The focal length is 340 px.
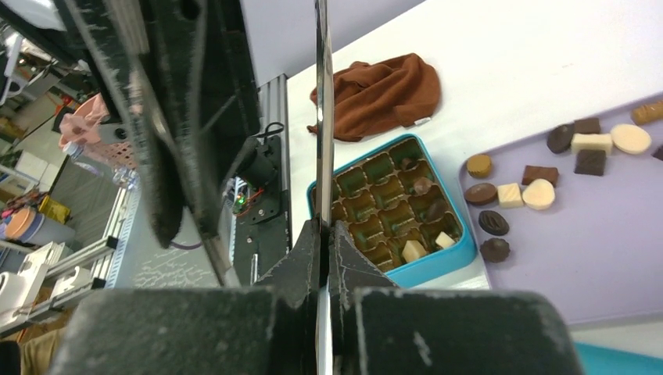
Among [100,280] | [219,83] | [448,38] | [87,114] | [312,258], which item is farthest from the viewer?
[87,114]

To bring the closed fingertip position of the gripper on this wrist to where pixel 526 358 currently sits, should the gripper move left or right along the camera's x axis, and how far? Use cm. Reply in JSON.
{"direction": "right", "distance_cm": 1.9}

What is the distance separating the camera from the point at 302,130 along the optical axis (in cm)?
68.0

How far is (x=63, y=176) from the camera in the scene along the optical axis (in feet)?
12.138

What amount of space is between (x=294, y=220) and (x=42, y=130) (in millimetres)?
5113

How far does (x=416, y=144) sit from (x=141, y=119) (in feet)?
1.343

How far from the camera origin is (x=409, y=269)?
37.4 centimetres

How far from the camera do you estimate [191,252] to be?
667 mm

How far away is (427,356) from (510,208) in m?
0.422

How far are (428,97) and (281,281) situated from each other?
52.2cm

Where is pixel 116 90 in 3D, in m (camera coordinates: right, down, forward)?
(-0.072, -0.033, 0.112)

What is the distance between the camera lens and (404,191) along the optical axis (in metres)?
0.451

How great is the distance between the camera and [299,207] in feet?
1.904

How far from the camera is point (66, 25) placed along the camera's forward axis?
0.440 feet

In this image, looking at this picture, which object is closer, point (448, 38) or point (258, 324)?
point (258, 324)

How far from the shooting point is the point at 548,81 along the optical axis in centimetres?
45.8

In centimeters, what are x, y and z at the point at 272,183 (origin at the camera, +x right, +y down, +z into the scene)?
(-10.7, -0.9, 63.0)

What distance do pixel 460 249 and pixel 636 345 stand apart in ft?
0.525

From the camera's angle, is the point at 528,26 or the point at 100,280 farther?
the point at 100,280

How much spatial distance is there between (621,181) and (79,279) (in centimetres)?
104.6

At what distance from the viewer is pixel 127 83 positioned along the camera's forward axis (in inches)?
4.40

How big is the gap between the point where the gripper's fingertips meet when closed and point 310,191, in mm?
359

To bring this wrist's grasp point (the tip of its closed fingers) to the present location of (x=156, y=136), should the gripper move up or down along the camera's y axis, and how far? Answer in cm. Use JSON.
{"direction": "up", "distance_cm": 3.4}

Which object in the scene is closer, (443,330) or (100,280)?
(443,330)

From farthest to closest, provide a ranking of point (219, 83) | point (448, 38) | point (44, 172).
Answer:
point (44, 172) > point (448, 38) > point (219, 83)

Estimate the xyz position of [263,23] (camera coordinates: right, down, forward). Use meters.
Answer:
(-0.147, -0.364, 0.741)

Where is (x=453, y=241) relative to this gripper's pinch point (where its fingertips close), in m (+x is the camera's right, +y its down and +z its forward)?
(0.141, 0.042, 0.231)
